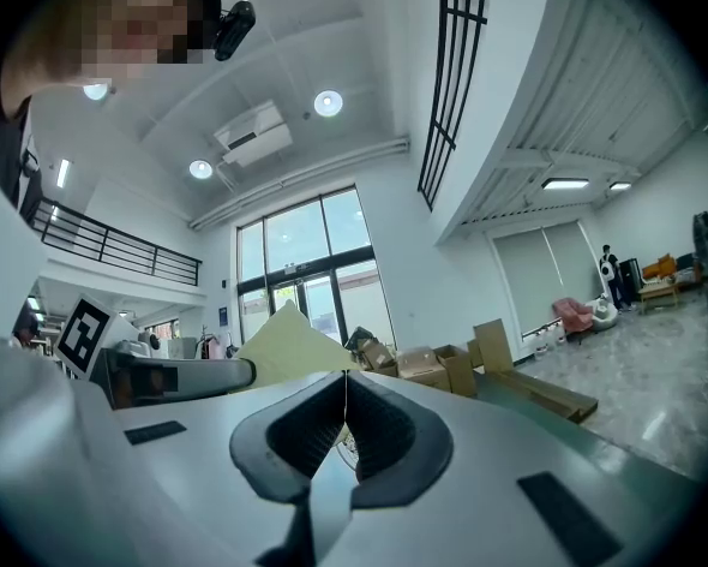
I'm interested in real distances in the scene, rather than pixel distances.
1. Between pixel (376, 280) and pixel (431, 252), how far is it?
1.18 metres.
2. Looking at this photo, is pixel (244, 212) or pixel (420, 262) farther from where the picture was taken?
Pixel (244, 212).
3. I wonder if pixel (431, 252) is further away from the camera than pixel (257, 328). Write 1 for yes and 0 for no.
0
4. What distance separates pixel (286, 248) from the camera?
4.07 metres.
